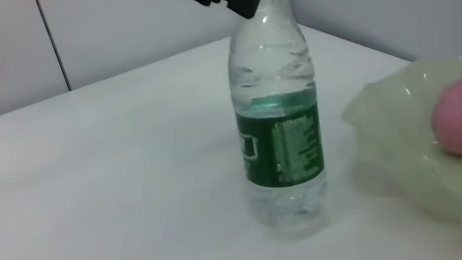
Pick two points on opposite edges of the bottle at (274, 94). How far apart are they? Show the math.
True size ≈ 5.9 cm
Edges: (232, 100), (316, 90)
Size in the image = sqrt((316 - 232)^2 + (100 - 90)^2) = 85 px
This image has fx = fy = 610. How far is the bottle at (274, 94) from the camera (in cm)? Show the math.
Depth = focal length * true size / size in the image = 610 * 5.9 / 85 = 42.3 cm
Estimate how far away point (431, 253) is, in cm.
41.4
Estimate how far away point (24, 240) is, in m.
0.53
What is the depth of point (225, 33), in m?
0.94
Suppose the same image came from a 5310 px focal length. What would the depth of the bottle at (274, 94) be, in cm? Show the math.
Depth = focal length * true size / size in the image = 5310 * 5.9 / 85 = 368.6 cm
